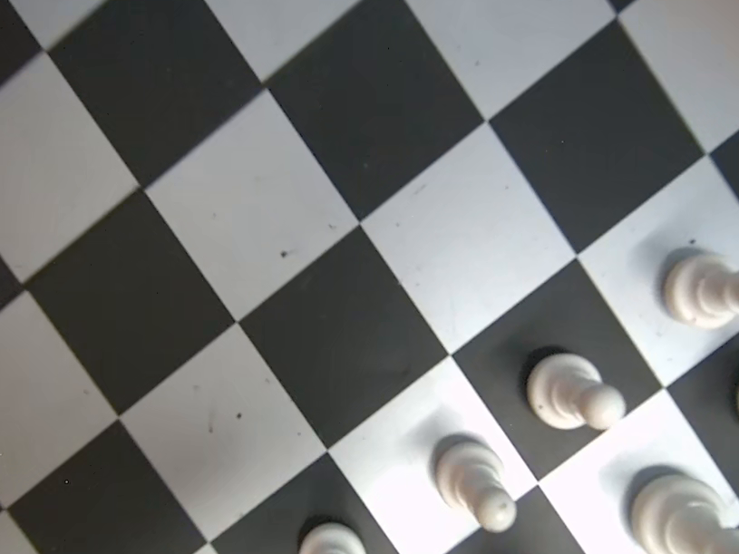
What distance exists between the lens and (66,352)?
13.6 centimetres

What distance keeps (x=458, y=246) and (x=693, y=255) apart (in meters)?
0.054

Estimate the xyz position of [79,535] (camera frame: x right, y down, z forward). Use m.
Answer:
(-0.071, 0.059, 0.136)

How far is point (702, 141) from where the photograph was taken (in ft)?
0.495

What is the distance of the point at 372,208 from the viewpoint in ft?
0.471

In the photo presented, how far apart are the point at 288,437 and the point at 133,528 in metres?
0.043

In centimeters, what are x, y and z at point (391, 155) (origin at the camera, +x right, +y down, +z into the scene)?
(0.4, -2.5, 14.4)

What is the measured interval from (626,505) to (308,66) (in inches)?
4.78

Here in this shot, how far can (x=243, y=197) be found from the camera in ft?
0.462

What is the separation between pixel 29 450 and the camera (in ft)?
0.444

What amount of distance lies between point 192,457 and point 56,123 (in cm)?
8.0

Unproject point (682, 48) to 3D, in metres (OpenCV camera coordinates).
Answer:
(0.069, -0.047, 0.151)

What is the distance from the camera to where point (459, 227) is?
14.5cm

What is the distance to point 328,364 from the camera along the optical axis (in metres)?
0.142

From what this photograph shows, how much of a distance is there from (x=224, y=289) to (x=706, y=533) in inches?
4.54

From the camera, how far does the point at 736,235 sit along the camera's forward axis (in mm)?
152

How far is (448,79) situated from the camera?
14.5 centimetres
